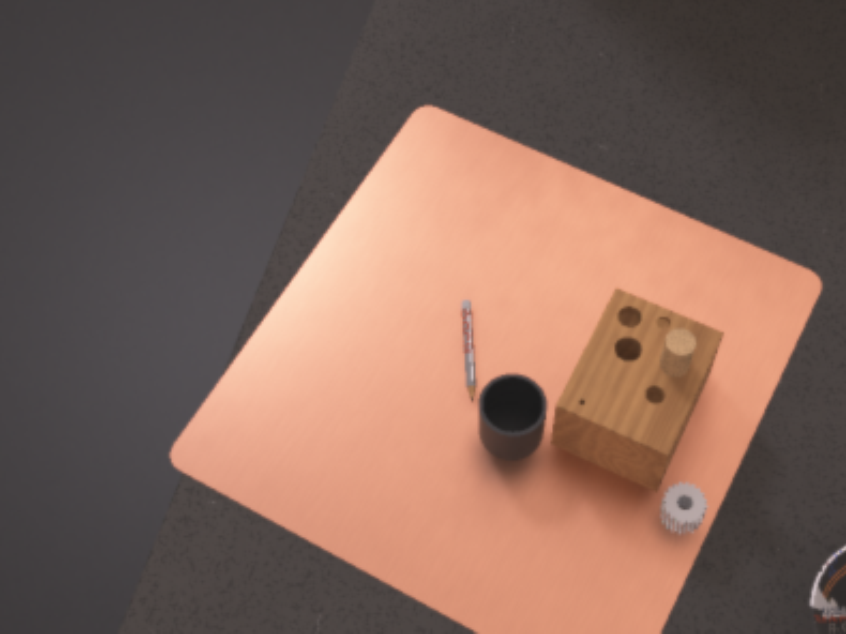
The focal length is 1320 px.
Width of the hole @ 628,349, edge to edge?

~2.1 centimetres

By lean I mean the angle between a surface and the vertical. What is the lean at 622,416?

~90 deg

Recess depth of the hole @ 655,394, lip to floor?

~1.4 centimetres

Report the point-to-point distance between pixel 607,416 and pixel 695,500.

~9.6 centimetres

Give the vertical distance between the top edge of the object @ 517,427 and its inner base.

~4.6 centimetres

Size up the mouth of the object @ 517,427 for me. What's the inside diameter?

~4.7 centimetres

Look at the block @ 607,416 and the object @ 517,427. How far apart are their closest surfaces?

~0.7 centimetres

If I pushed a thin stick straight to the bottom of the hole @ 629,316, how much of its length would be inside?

~1.0 centimetres

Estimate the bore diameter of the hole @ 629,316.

~1.9 centimetres

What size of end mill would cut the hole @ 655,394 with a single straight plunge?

~1.5 centimetres

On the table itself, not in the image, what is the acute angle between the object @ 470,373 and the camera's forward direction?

~1 deg

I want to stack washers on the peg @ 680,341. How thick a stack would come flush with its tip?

~3.6 centimetres

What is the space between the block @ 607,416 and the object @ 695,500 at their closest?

~0.8 centimetres

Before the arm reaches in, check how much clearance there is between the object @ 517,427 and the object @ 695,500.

~10.5 centimetres

